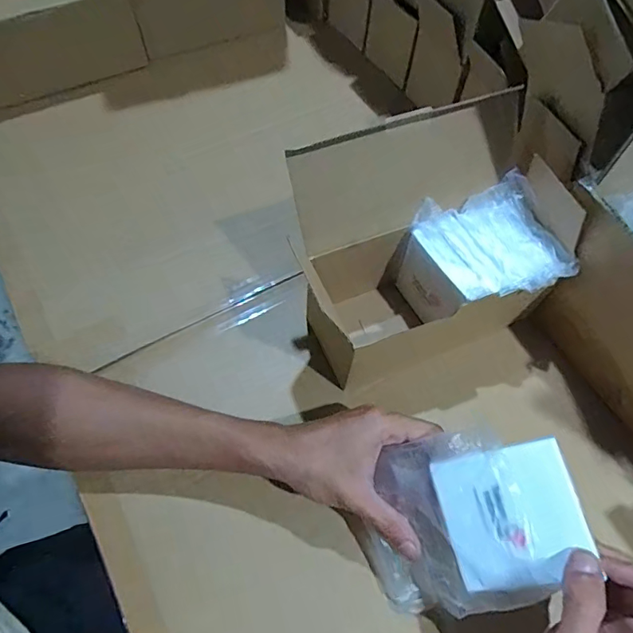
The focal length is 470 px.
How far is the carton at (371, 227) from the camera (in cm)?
42.0
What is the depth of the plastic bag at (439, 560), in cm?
33.4
